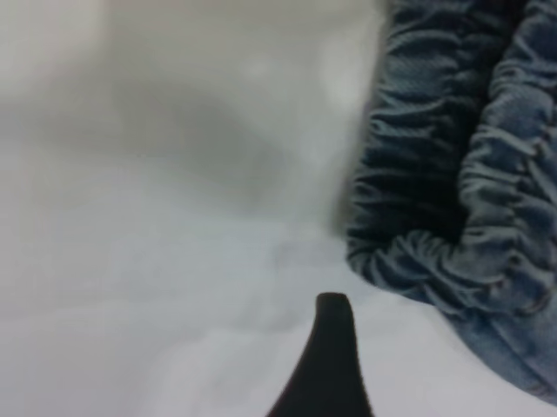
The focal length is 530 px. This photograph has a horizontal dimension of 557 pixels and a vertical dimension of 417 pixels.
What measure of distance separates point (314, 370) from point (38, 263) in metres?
0.086

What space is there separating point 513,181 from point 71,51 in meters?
0.116

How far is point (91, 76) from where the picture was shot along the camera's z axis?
0.413ft

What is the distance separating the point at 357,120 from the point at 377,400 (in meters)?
0.109

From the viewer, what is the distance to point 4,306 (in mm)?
143

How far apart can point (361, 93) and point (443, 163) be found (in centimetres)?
3.0

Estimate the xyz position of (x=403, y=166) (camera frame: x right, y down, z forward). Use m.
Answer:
(0.034, -0.014, 0.152)

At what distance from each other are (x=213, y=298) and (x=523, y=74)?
105 millimetres

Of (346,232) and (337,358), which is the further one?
(346,232)

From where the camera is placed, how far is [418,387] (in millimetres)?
200

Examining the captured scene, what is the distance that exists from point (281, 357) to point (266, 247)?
0.043 metres

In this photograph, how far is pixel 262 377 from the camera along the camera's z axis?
0.590 feet

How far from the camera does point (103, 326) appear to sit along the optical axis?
6.05 inches

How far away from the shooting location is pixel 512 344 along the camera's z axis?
0.168 m

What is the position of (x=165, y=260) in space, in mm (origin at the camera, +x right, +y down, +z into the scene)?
(-34, 13, 151)

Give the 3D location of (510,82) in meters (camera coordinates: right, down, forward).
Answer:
(0.058, -0.034, 0.138)

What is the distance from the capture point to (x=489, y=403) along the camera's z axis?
0.215 m

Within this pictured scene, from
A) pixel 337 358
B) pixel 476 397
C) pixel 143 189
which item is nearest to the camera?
pixel 337 358

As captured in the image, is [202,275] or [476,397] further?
[476,397]

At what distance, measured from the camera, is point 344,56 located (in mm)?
142

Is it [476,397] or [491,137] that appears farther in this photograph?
[476,397]

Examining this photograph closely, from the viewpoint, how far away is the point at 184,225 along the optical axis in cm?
14.9

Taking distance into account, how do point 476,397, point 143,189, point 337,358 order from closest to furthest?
point 337,358, point 143,189, point 476,397
